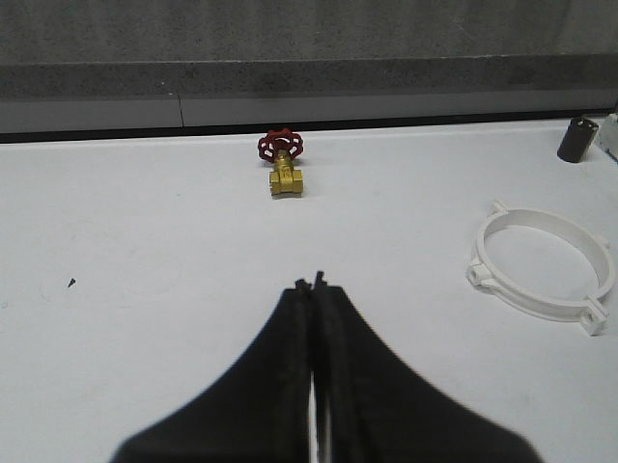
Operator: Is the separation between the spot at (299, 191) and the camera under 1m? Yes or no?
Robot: Yes.
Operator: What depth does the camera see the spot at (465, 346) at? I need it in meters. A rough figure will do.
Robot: Approximately 0.38m.
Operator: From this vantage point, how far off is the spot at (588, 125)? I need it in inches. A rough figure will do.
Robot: Approximately 22in.
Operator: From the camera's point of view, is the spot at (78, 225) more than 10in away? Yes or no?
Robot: Yes.
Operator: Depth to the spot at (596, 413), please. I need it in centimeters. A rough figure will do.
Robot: Approximately 34cm.
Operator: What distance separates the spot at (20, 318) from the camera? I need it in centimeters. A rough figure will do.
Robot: Approximately 38cm.
